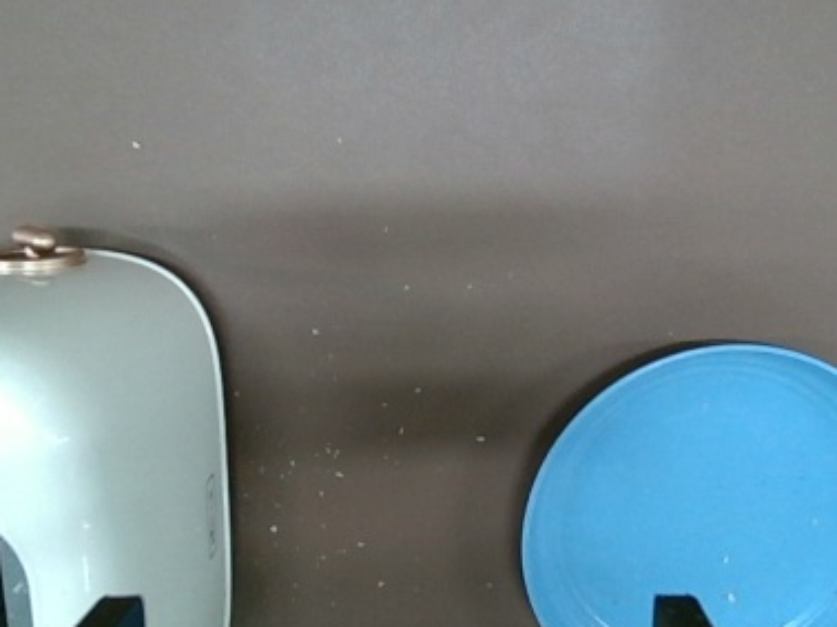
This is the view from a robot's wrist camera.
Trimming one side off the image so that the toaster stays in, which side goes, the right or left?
right

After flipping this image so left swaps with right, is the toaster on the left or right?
right

